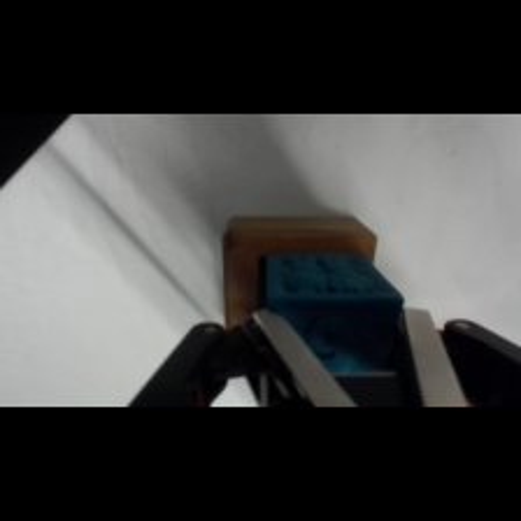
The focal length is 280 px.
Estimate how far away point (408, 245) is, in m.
0.196
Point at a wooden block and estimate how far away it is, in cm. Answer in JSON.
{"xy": [247, 240], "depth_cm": 15.7}
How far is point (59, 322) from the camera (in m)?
0.226
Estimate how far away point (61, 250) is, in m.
0.203
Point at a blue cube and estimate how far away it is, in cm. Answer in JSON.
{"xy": [340, 305], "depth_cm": 11.2}
